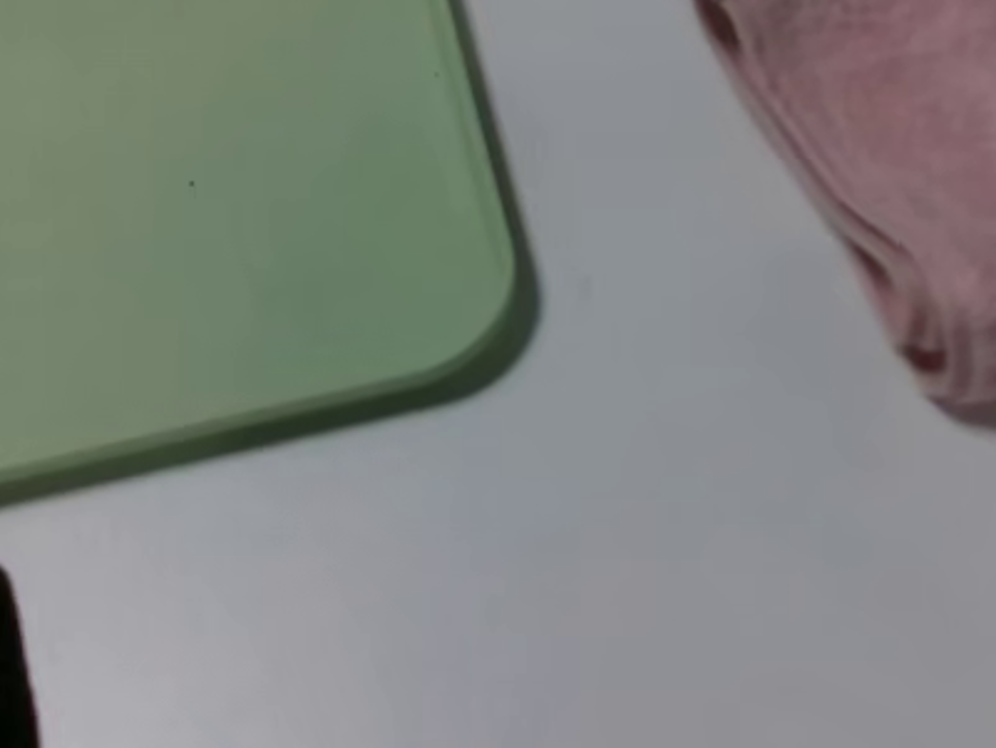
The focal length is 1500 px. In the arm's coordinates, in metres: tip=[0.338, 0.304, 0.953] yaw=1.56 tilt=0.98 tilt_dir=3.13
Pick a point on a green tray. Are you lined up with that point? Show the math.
Green tray: pixel (88, 55)
Going straight down, the gripper lands: below the picture
Gap right in the picture ≈ -0.156 m
Gap up in the picture ≈ 0.274 m
Picture right, in the arm's axes = (cos(yaw), sin(yaw)) = (cos(1.56), sin(1.56)) = (0.011, 1.000)
Picture up, in the arm's axes = (-sin(yaw), cos(yaw)) = (-1.000, 0.011)
Move = gap right × picture right + gap up × picture up = -0.156 × (0.011, 1.000) + 0.274 × (-1.000, 0.011) = (-0.276, -0.153) m
Goal = tip + move = (0.338, 0.304) + (-0.276, -0.153) = (0.062, 0.151) m
Length of the move = √((-0.276)² + (-0.153)²) = 0.316 m
Lined up (within 0.02 m)? 0.316 ≥ 0.02, so no
